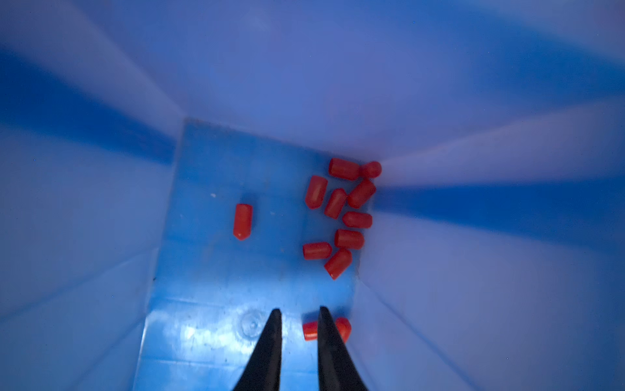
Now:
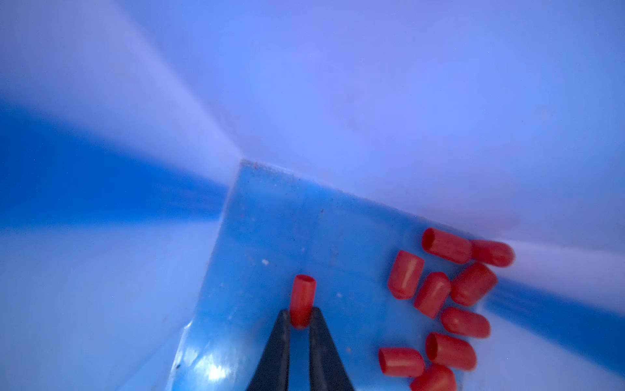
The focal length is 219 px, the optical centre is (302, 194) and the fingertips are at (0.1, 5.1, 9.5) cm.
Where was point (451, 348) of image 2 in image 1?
[348, 237]
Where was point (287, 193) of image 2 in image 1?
[225, 141]
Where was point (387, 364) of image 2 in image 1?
[307, 252]
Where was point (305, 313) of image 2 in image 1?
[246, 228]
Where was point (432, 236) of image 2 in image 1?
[332, 162]
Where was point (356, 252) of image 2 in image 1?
[280, 180]
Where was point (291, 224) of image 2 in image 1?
[230, 164]
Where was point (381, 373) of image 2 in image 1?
[304, 259]
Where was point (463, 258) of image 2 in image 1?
[353, 176]
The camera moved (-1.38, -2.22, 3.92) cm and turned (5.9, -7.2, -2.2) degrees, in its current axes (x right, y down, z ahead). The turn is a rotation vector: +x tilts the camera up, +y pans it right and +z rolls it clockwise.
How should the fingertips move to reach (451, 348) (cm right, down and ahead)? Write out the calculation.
In image 1: (348, 237)
Lens distortion: small
Corrected for the turn = (348, 237) rotated by (-5.9, 7.2, 2.2) degrees = (377, 265)
Shift in y = 265 - 348 = -83 px
Pixels from centre = 265 - 194 = 71 px
Depth = (focal length × move down - pixels from centre × move ahead) / shift = (219 × (-2.22) - 71 × 3.92) / (-83) = (-486.18 - 278.32) / (-83) = -764.5 / (-83) = 9.2 cm
Right of the camera ≈ 6.3 cm
Down from the camera ≈ 6.0 cm
From the fingertips = (right, down, depth) - fingertips = (6.3, 6.0, 9.2) - (0.1, 5.1, 9.5) = (6.2, 0.9, -0.3) cm
Between the fingers? no
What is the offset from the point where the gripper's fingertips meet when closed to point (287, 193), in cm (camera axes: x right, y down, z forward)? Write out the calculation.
In image 1: (225, 141)
Lens distortion: small, but non-square pixels can throw off triangulation
Estimated depth ≈ 10.7 cm
Right of the camera = (x - centre x) × depth / focal length = (287 - 302) × 10.7 / 219 = -0.7 cm
Down from the camera = (y - centre y) × depth / focal length = (193 - 194) × 10.7 / 219 = 0.0 cm
From the fingertips = (right, down, depth) - fingertips = (-0.7, 0.0, 10.7) - (0.1, 5.1, 9.5) = (-0.8, -5.1, 1.2) cm
Between the fingers? no
